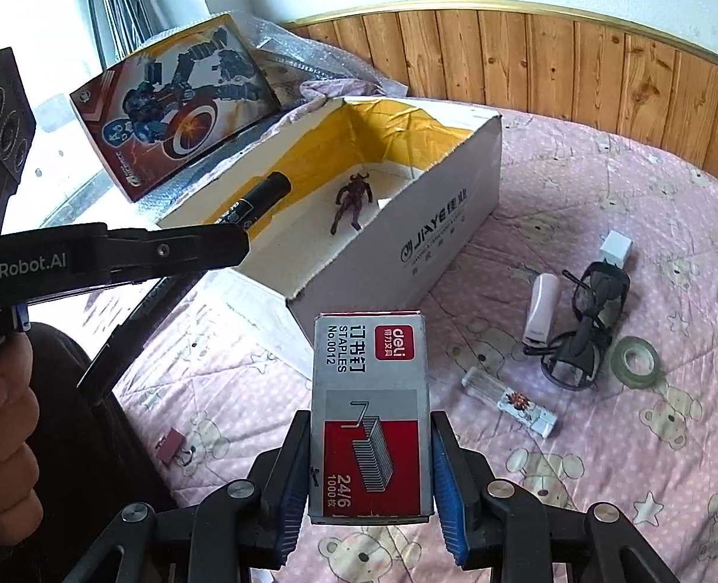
A string stretched from the binder clip at [172, 446] to the white charger at [617, 249] would measure 477 millimetres.
The offset in depth of the picture box at [175, 105] relative to the binder clip at [172, 446] is 397 millimetres.
Between the white box at [428, 210] and the marker at [261, 199], the one more in the foreground is the marker.
Relative to the camera, the tape roll at [634, 360] sits at a depth of 238 millimetres.
Measured from the camera, the white charger at [617, 249] is 305 millimetres away.
The pink stapler at [540, 307] is at a depth of 264 millimetres.
From where the picture was taken, the spot at [77, 233] is about 82 millimetres away.
In the depth comparison of the spot at [251, 115] and the spot at [172, 336], the closer one is the spot at [172, 336].
